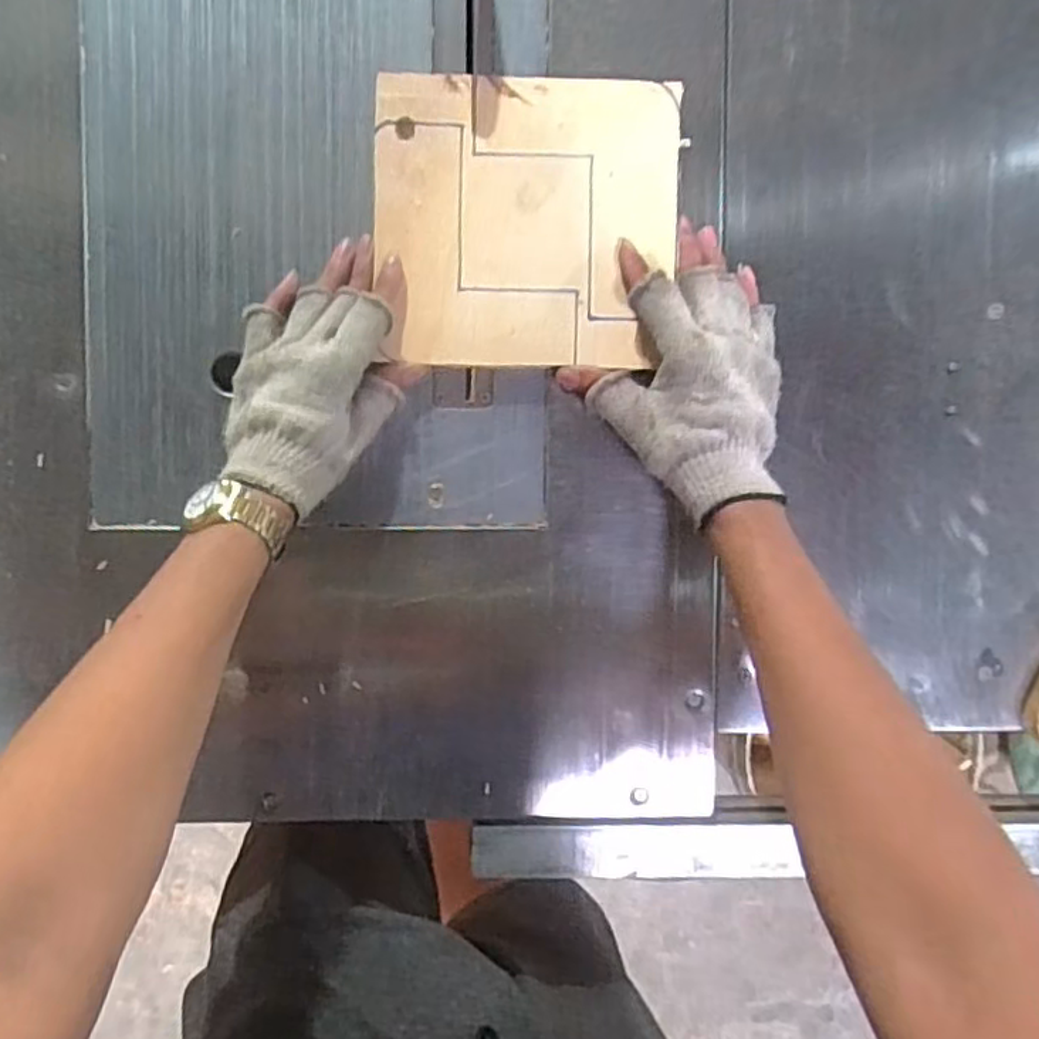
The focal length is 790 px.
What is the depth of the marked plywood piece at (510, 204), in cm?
48.9
